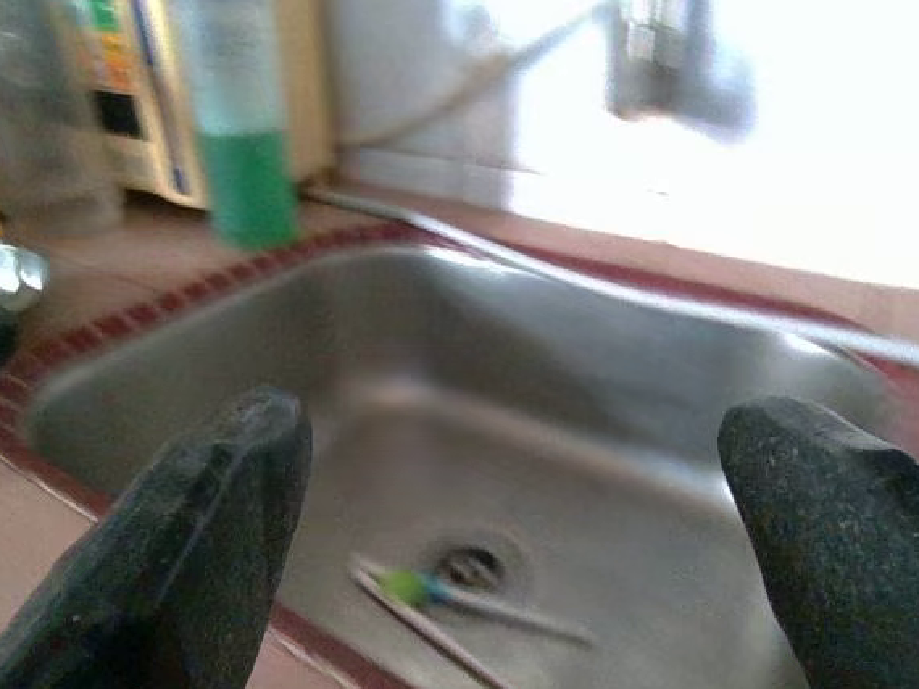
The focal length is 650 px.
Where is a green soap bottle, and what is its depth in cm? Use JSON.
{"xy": [228, 34], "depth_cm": 39.5}
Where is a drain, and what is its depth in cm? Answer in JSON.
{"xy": [468, 567], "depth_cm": 43.2}
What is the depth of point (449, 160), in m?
0.555
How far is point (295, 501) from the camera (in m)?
0.093
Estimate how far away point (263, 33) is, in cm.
40.9
